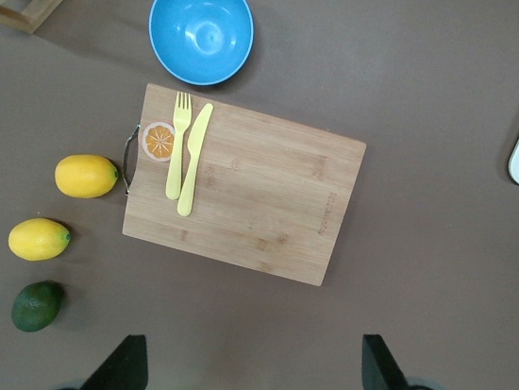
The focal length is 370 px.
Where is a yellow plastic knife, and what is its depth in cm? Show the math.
Location: (198, 129)
Endpoints: (181, 214), (203, 107)
Span in pixels = √((203 − 181)² + (214 − 107)²) = 109 px
Physical span ≈ 16.5 cm
Depth = focal length × physical span / span in pixels = 370 × 16.5 / 109 = 56.0 cm
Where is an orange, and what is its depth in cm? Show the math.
Location: (159, 133)
Endpoints: (158, 122), (158, 161)
Span in pixels = 161 − 122 = 39 px
Physical span ≈ 5.6 cm
Depth = focal length × physical span / span in pixels = 370 × 5.6 / 39 = 53.1 cm
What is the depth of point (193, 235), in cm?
57.5
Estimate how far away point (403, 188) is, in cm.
56.1
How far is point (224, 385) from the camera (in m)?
0.65
